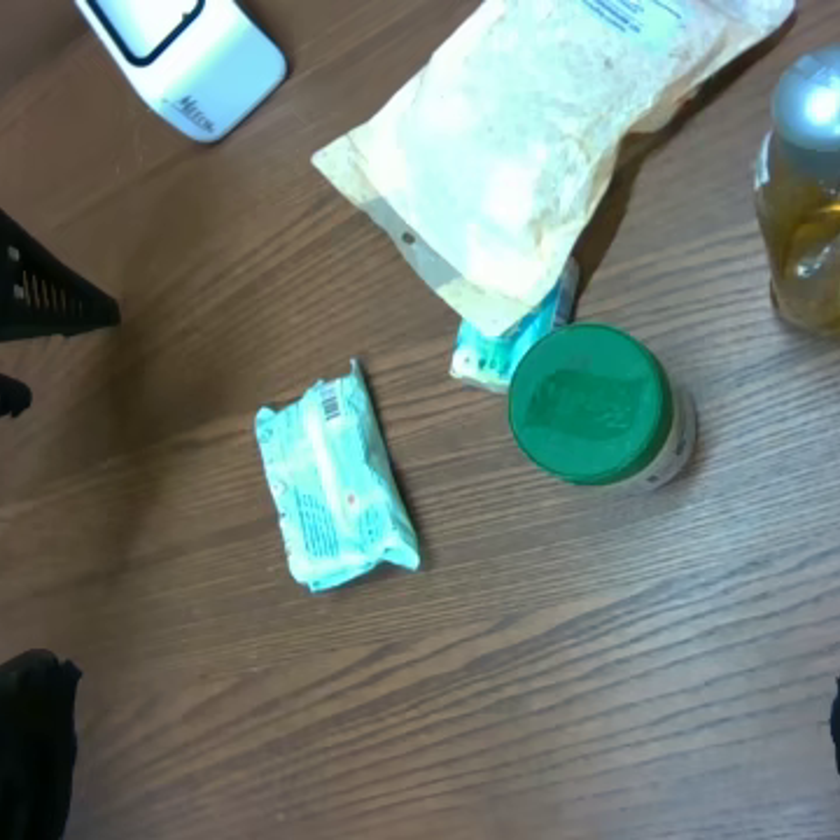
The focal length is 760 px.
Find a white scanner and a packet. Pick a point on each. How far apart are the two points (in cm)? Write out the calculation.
White scanner: pixel (204, 66), depth ~ 48.7 cm
Packet: pixel (327, 470), depth ~ 42.7 cm
Offset in the image plane ~ 27.3 cm
Depth offset = 48.7 - 42.7 = 6.0 cm
Total distance = sqrt(offset in the image plane**2 + depth offset**2) = sqrt(27.3**2 + 6.0**2) = 28.0 cm
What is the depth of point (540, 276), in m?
0.378
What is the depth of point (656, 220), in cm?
39.2
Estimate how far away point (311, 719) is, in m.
0.433
